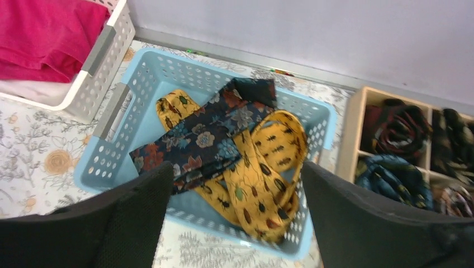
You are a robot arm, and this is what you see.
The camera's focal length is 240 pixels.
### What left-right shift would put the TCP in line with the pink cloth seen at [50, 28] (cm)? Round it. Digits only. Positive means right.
-29

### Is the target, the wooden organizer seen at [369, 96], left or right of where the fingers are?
right

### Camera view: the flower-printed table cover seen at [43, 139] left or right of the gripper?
left

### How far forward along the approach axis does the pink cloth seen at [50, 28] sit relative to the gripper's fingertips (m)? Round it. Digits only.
0.29

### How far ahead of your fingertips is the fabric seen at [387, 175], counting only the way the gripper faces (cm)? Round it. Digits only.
10

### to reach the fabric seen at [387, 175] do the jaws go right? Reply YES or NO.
YES.

